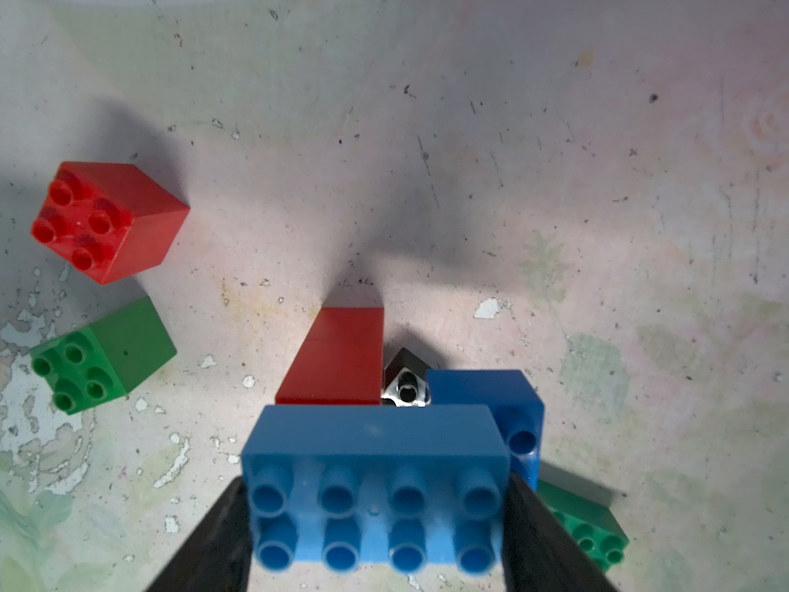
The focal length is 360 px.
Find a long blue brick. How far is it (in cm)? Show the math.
Position in the image: (371, 483)
Endpoints: (248, 490), (505, 490)
Span in the image = 505 − 248 = 257 px
Physical span ≈ 5.4 cm
Distance = focal length × physical span ÷ span in the image = 360 × 5.4 ÷ 257 = 7.6 cm
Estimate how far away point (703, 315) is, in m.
0.174
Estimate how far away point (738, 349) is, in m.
0.177
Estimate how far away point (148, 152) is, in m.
0.173
